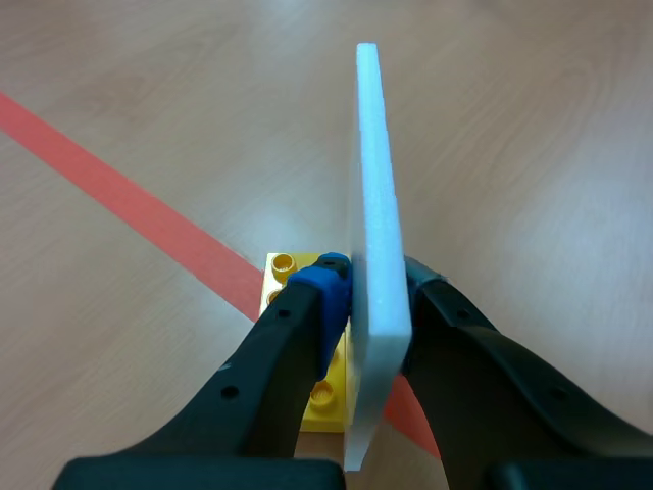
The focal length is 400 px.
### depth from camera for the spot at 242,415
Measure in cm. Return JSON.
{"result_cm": 6.1}

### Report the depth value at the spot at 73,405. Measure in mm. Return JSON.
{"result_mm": 146}

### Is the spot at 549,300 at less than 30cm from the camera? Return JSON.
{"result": true}

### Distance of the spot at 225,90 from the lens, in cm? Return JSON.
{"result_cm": 24.9}

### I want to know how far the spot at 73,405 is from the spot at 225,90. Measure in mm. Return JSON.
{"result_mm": 191}

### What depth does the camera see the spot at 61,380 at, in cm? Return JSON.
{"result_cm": 15.2}

